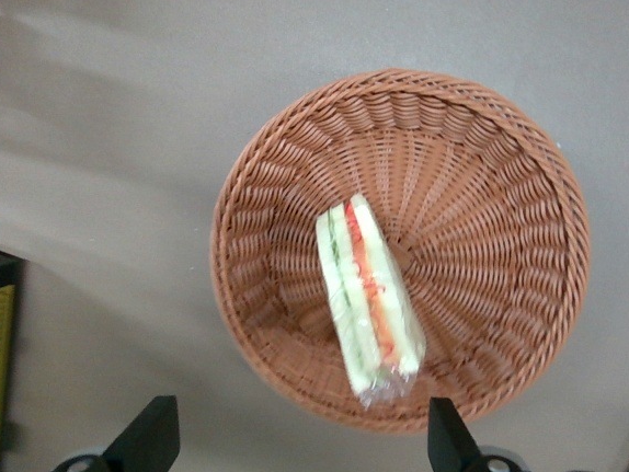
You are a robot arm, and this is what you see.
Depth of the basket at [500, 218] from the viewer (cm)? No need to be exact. 35 cm.
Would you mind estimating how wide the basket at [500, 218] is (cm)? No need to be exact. 29 cm.
